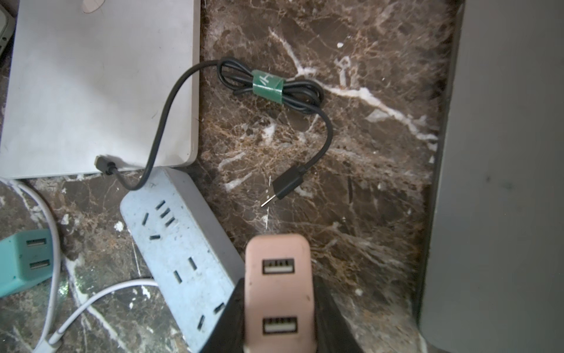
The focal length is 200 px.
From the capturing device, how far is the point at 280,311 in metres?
0.070

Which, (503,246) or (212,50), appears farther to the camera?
(212,50)

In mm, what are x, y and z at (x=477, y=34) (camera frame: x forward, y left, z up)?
(111, -111, 74)

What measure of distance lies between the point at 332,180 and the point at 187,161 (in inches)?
4.17

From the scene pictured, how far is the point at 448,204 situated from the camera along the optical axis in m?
0.106

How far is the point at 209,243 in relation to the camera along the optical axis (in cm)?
11.9

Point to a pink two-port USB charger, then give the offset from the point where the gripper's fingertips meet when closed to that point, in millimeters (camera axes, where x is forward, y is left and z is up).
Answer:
[278,247], offset (-18, 2, 24)

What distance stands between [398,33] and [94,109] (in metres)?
0.244

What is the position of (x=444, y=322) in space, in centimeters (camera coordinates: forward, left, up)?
(10.2, -8.4, -7.1)

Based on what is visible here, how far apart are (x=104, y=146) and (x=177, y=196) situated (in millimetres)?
94

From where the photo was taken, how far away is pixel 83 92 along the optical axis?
173 millimetres

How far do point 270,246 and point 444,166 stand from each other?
0.337ft

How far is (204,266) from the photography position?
4.64 inches

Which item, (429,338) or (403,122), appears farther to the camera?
(403,122)

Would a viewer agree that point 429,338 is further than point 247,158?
No

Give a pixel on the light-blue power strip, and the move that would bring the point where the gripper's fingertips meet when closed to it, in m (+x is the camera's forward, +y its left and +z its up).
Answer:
[182,250], offset (0.027, 0.061, 0.007)

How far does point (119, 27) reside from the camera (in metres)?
0.171

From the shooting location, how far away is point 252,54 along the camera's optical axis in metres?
0.156

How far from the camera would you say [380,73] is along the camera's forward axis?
0.133 metres
